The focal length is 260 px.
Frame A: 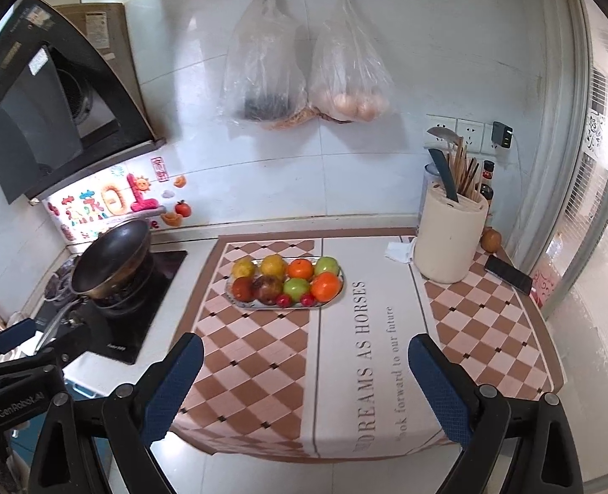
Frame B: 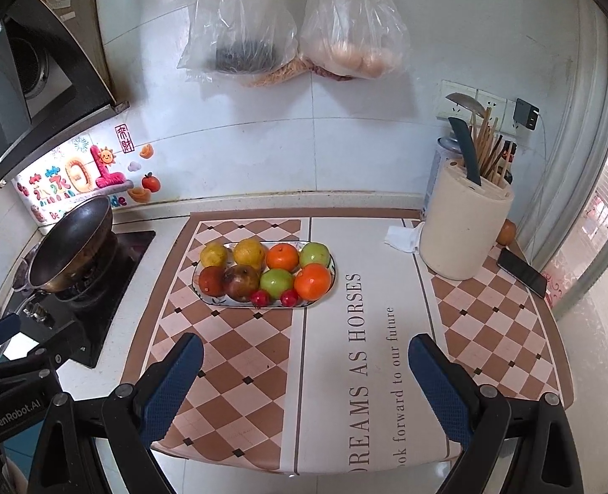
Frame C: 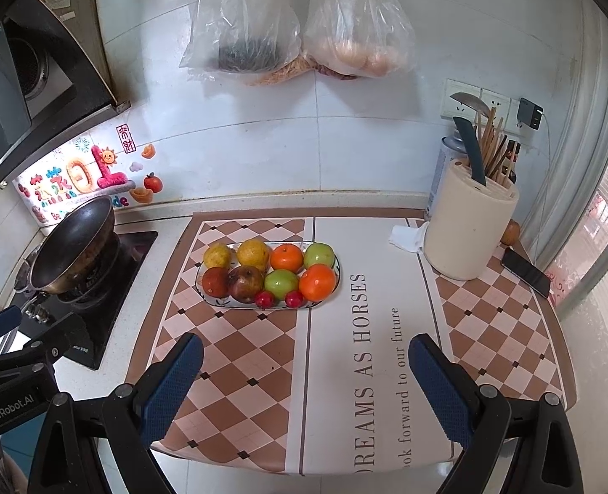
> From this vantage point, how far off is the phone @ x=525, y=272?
44.2cm
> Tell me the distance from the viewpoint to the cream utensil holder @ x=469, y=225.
37.7cm
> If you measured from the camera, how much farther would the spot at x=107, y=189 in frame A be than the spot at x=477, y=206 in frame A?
24.8cm
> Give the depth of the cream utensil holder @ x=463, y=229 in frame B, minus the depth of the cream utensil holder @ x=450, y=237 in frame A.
-9.6cm
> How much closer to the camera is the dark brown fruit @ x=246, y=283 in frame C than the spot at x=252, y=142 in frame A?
20.3cm
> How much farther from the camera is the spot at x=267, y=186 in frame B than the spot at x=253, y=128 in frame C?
11.4cm
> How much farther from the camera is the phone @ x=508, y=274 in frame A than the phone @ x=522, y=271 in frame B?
8.1cm
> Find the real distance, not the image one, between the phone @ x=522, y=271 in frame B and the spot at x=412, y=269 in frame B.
29.9cm
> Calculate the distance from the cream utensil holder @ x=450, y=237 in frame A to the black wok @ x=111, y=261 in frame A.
93.7cm
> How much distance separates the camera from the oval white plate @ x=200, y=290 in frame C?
45.4cm
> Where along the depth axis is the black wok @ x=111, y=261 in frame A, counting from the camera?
66.0cm
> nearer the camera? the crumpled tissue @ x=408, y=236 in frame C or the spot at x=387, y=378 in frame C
the spot at x=387, y=378 in frame C
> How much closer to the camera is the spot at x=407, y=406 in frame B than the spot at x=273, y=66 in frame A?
9.5cm
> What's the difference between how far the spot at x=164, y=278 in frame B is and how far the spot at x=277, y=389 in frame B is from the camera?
16.8cm
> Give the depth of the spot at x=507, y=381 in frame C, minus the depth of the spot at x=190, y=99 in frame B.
-15.3cm
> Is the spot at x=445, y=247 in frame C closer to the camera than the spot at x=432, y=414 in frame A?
no
